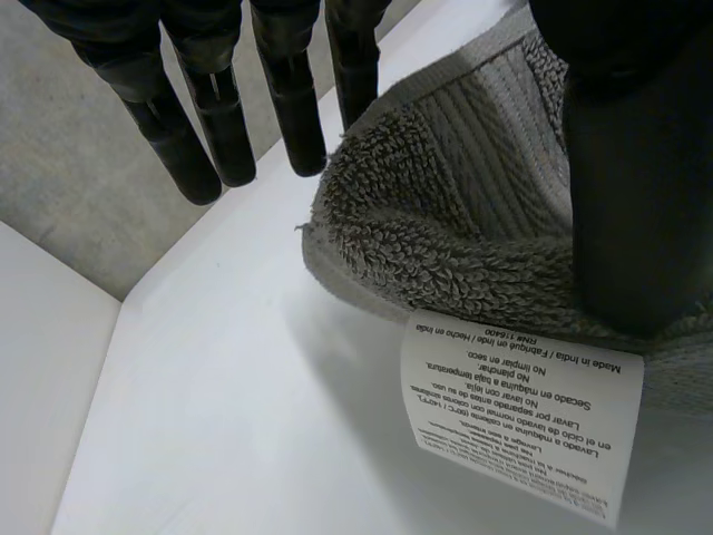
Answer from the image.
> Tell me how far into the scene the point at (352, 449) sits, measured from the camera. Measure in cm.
That's 18.4 centimetres.
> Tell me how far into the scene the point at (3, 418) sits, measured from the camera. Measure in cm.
That's 35.4 centimetres.
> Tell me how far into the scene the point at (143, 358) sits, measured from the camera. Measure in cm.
That's 41.8 centimetres.
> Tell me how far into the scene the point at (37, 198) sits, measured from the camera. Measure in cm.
That's 58.7 centimetres.
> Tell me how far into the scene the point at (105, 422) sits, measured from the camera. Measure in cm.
That's 36.9 centimetres.
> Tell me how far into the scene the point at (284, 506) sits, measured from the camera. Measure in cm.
That's 18.6 centimetres.
